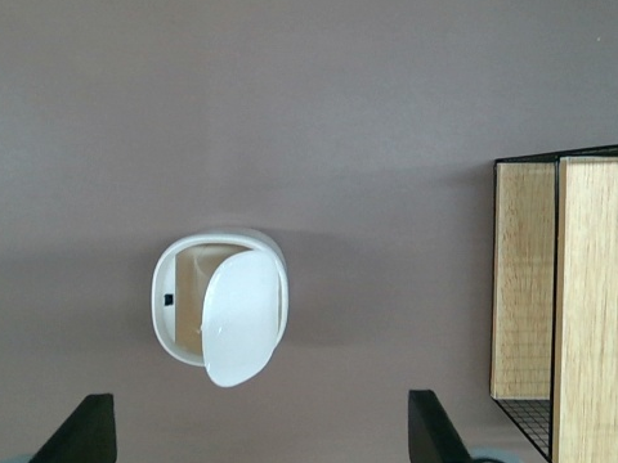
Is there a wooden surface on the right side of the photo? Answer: Yes, there are light wooden panels on the right side.
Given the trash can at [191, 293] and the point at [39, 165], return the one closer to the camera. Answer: the trash can at [191, 293]
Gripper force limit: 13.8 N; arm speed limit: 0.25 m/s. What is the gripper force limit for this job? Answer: The gripper force limit is 13.8 N.
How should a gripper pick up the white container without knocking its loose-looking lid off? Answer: Grip the outer walls gently and keep it level.
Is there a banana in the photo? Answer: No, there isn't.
